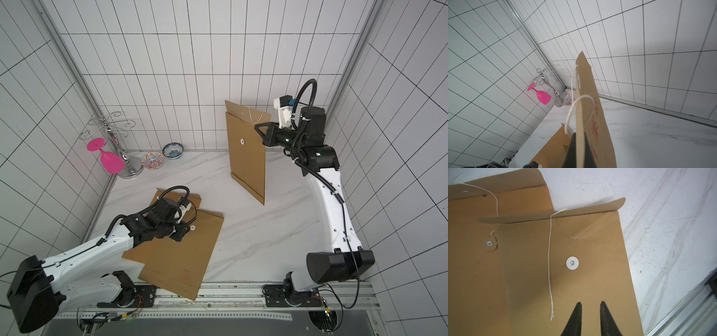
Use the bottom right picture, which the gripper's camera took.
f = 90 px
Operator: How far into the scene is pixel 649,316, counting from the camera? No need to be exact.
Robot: 0.22 meters
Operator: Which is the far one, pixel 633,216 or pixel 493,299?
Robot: Pixel 633,216
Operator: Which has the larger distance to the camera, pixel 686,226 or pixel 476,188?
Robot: Pixel 686,226
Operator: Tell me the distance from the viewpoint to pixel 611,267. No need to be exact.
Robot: 0.20 meters
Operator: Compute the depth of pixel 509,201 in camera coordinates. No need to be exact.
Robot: 0.16 meters
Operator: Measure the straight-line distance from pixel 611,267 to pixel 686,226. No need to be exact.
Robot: 0.25 meters
